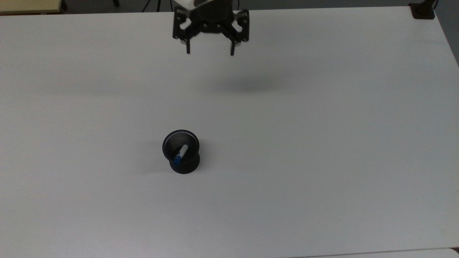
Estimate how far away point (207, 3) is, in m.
0.533
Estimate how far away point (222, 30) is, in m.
0.612
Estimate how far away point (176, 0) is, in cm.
48.9
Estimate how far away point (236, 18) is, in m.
0.604
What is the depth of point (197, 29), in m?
0.609
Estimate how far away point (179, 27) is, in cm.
61.0
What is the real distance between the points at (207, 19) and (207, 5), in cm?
2.7
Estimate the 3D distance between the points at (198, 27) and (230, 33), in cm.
6.4
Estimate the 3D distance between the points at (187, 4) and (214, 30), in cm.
14.4
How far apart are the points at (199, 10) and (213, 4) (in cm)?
3.1
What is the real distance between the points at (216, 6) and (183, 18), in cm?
8.9
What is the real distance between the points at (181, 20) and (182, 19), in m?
0.004
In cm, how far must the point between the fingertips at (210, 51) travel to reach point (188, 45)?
5.4
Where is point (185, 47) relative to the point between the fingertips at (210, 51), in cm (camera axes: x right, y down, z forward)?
-5.0, -0.3, -2.1
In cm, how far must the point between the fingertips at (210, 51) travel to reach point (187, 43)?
5.8
